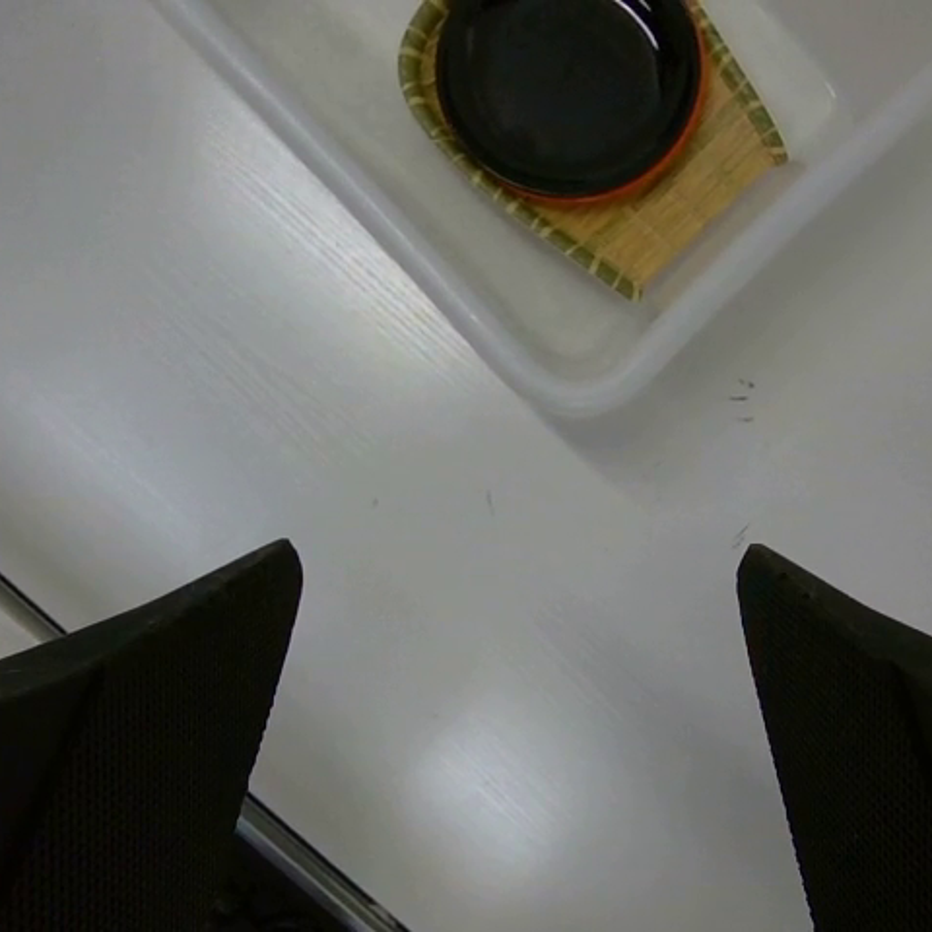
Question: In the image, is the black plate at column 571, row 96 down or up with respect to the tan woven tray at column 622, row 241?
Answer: up

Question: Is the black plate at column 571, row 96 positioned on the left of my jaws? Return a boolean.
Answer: false

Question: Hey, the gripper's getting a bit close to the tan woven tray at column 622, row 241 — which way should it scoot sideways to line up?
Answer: right

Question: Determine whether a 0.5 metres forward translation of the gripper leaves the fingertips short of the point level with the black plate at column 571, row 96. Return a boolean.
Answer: false

